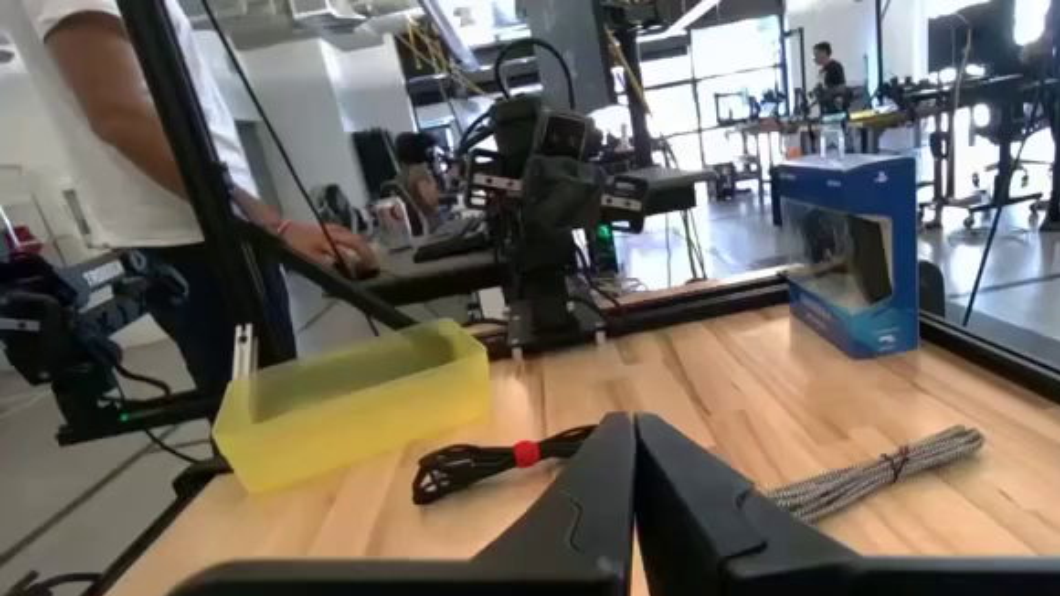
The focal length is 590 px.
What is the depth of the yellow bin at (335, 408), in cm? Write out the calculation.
Physical span ≈ 24.4 cm
Opposite edges: (220, 446), (485, 357)
Apparent span = sqrt((485 - 220)^2 + (446 - 357)^2) = 280 px
Distance from the camera = focal length * physical span / apparent span = 590 * 24.4 / 280 = 51.4 cm
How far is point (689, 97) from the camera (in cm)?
474.7
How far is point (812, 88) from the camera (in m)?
4.658
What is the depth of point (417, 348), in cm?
73.6
